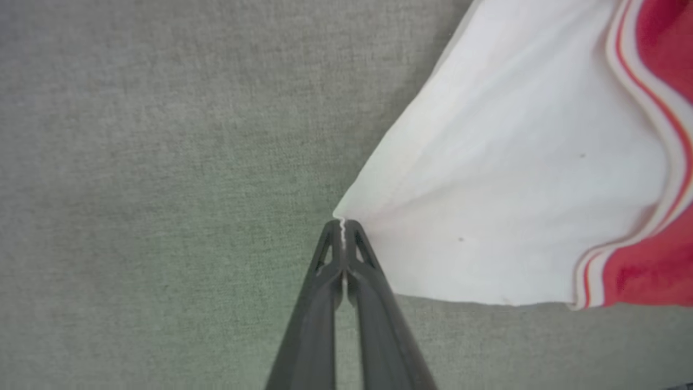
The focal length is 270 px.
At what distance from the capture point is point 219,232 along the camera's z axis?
115mm

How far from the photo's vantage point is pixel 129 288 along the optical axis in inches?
4.59

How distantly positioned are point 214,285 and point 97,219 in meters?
0.056

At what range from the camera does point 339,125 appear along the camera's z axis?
0.113 m

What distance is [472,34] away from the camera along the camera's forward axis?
4.32 inches

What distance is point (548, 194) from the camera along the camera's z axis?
126 mm

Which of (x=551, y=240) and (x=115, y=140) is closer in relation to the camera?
(x=115, y=140)

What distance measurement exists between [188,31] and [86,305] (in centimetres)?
13.1

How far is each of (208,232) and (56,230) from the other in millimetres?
68

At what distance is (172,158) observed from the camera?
0.108 metres

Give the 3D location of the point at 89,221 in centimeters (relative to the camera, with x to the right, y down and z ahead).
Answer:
(-11.0, 1.4, 11.0)

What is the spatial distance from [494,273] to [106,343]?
7.55 inches

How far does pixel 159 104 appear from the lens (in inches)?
4.16

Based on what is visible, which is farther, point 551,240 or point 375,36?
point 551,240

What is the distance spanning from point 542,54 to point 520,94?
0.064ft

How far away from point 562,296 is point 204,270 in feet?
0.594

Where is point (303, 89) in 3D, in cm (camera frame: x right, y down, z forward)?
(-1.7, -4.1, 10.9)

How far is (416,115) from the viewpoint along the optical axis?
116mm

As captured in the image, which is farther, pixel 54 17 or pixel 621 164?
pixel 621 164

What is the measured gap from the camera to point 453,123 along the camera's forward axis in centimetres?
11.7

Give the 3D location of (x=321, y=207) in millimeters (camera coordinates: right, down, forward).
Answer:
(-10, 8, 118)
